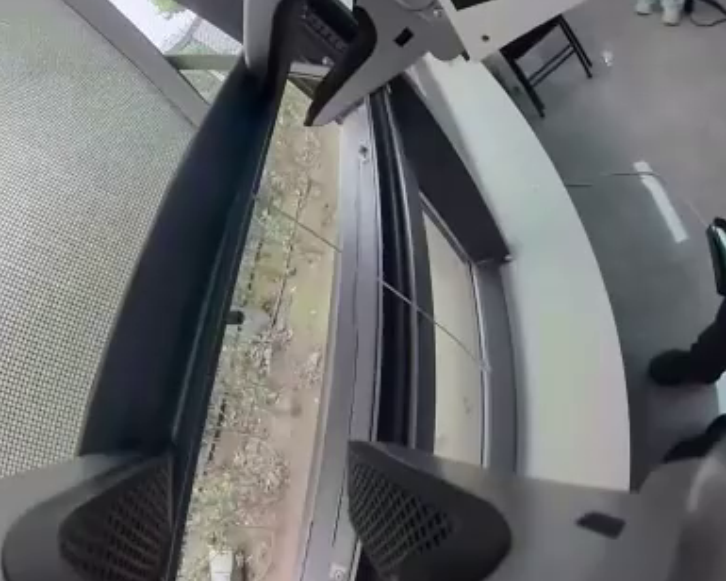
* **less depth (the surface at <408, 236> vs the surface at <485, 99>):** The surface at <408, 236>
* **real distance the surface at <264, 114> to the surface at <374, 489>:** 0.178 m
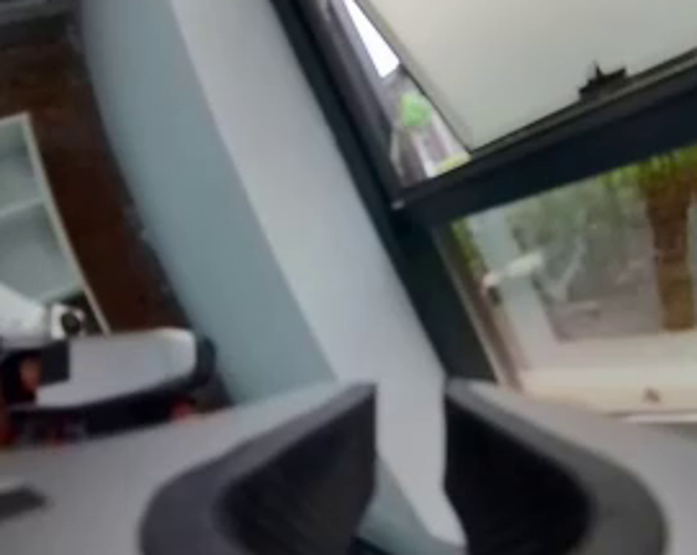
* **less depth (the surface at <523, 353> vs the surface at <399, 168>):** The surface at <399, 168>
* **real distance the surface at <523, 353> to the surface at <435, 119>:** 0.734 m
